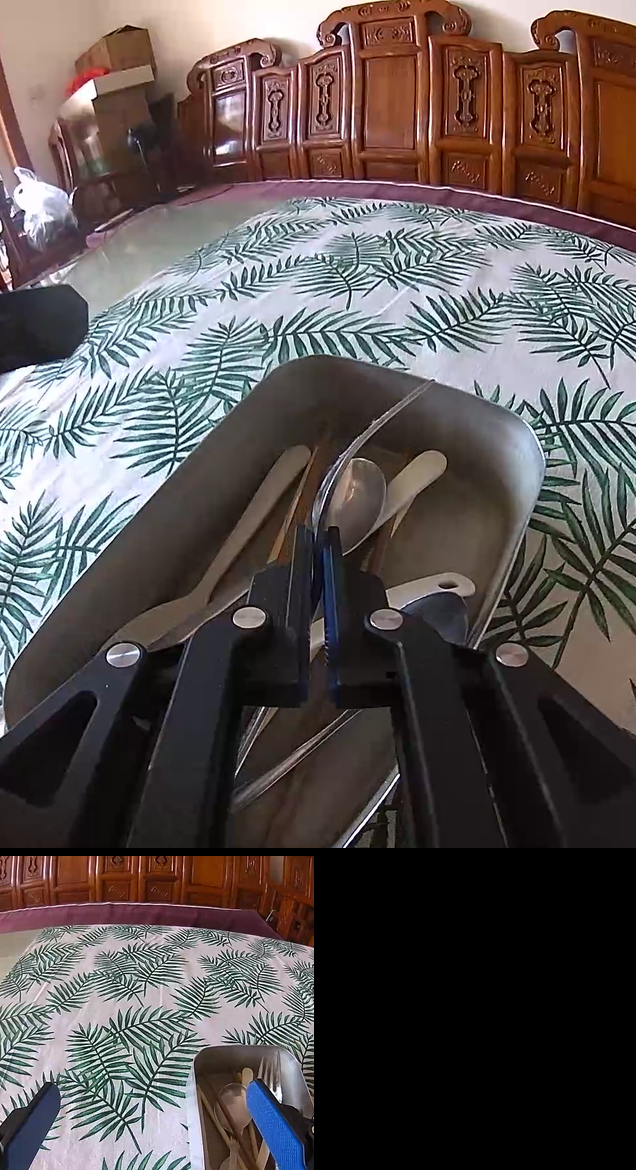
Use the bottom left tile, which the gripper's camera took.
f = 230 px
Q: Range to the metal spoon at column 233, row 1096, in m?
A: It's roughly 0.231 metres from the lens.
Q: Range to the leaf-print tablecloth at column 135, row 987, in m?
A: It's roughly 0.379 metres from the lens.
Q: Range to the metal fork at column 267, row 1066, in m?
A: It's roughly 0.246 metres from the lens.
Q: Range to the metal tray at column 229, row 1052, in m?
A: It's roughly 0.235 metres from the lens.
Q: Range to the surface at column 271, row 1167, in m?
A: It's roughly 0.176 metres from the lens.
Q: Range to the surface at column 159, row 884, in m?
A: It's roughly 1.061 metres from the lens.
